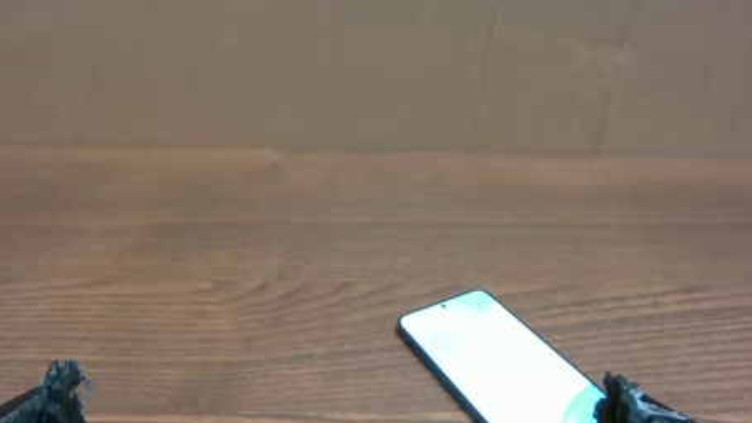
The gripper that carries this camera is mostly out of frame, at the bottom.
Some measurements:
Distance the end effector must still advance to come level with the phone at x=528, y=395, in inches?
Approximately 6.3 in.
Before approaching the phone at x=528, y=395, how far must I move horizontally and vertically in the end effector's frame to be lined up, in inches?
It's 4.1 in right and 5.9 in down in the gripper's frame.
